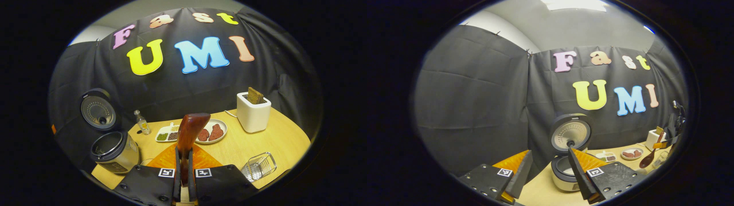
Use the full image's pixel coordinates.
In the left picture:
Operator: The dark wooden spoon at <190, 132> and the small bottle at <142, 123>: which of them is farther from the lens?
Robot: small bottle
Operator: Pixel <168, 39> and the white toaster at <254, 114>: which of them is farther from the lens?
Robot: pixel <168, 39>
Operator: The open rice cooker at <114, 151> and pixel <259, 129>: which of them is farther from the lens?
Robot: pixel <259, 129>
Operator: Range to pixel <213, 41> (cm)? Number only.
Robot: 51.3
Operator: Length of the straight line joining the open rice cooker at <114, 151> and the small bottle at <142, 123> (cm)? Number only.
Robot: 33.4
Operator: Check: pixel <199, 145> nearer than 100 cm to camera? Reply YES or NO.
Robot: YES
